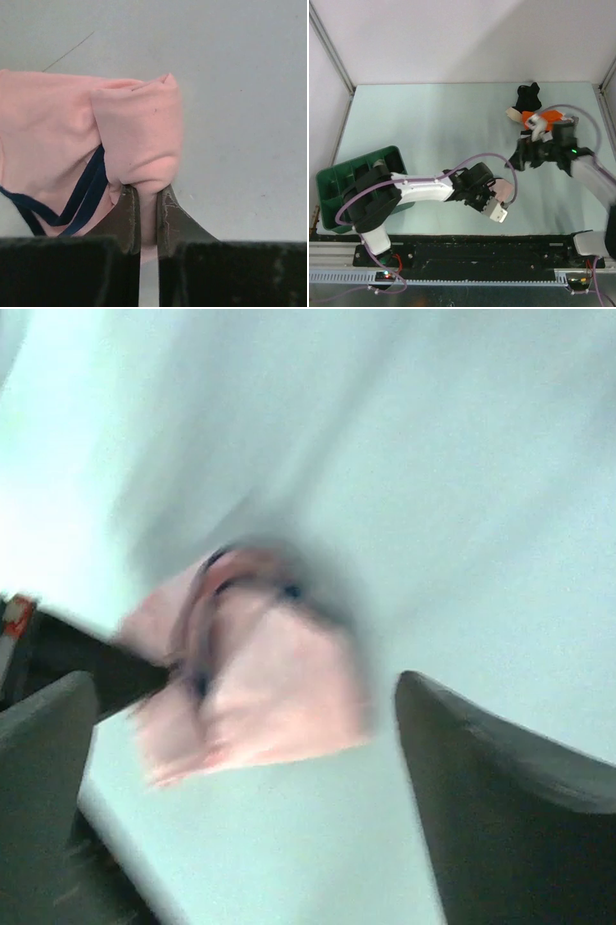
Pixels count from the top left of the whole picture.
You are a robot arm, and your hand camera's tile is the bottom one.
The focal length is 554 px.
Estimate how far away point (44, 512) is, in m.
0.378
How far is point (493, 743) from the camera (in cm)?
9.4
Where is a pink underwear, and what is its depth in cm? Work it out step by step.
Pixel: (263, 675)
Endpoints: (219, 550), (262, 764)
Span in pixels = √((262 - 219)² + (764 - 550)²) = 218 px
Actual span ≈ 11.4 cm
Distance from the camera = focal length × actual span / span in pixels = 554 × 11.4 / 218 = 29.0 cm
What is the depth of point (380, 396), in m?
0.252
